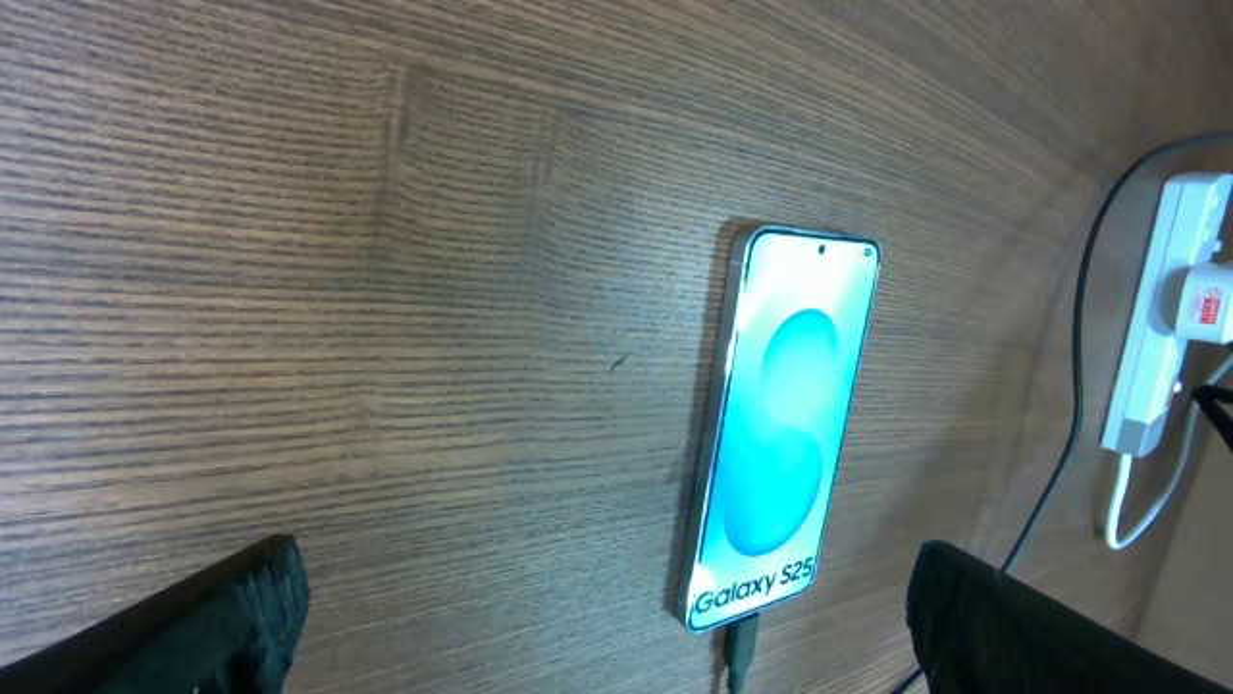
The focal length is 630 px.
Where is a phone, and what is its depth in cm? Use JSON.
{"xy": [802, 272], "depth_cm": 20.7}
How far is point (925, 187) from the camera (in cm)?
25.2
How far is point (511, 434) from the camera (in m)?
0.167
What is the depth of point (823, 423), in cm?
23.4
